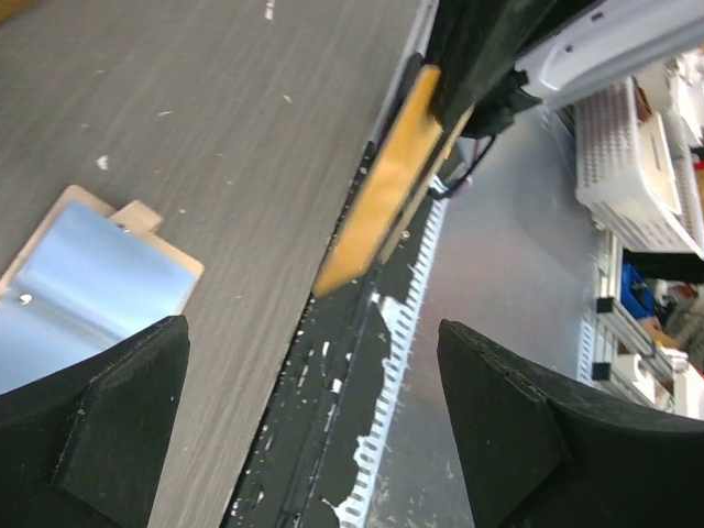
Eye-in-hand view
nearer the camera? the spot at (557, 55) or the spot at (474, 127) spot at (557, 55)
Measured from the camera, is the spot at (112, 301) farther than the spot at (570, 363)? Nope
Which one's nearer, the spot at (452, 375) or the spot at (208, 193)? spot at (452, 375)
What's the range from the camera to the spot at (521, 40), in centimeters? 14.3
How far from the spot at (474, 127) is the spot at (452, 375), in centimeters? 37.7
